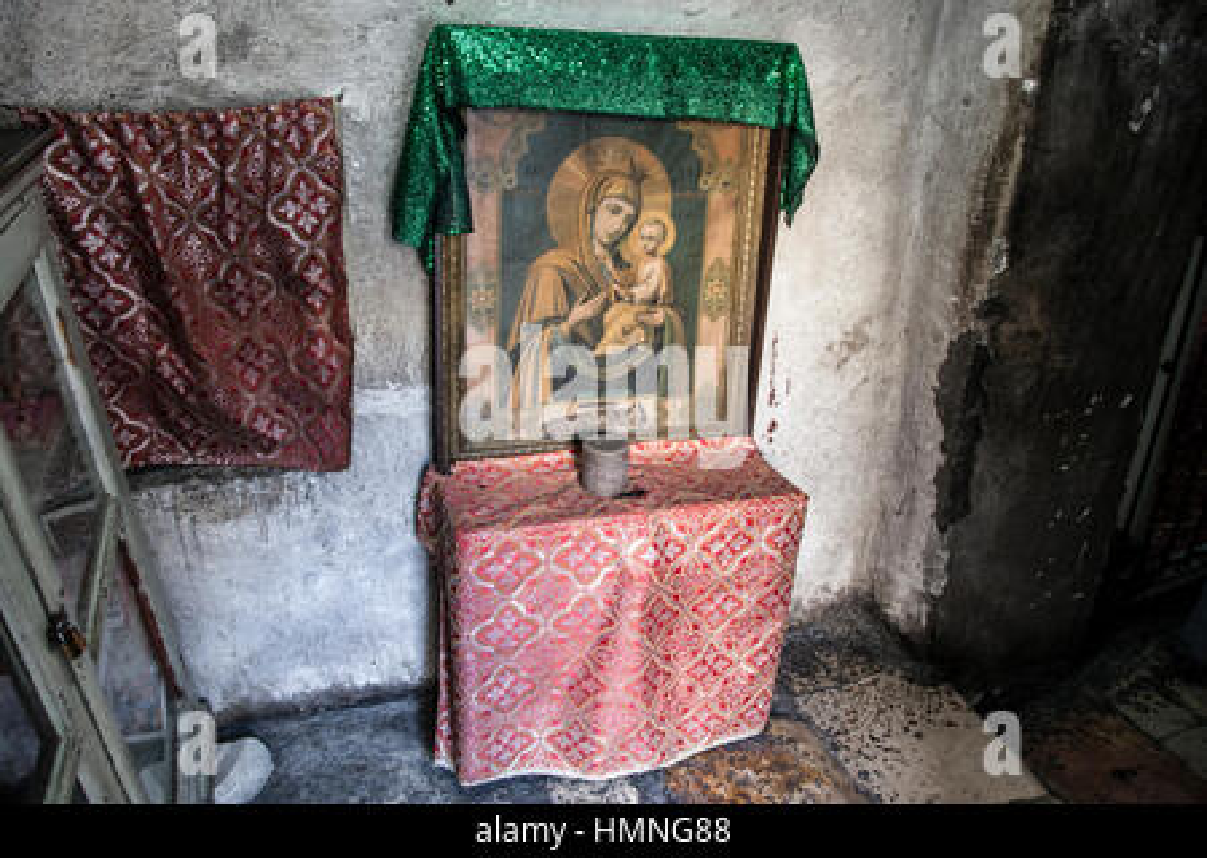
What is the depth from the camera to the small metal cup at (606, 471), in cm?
263.7
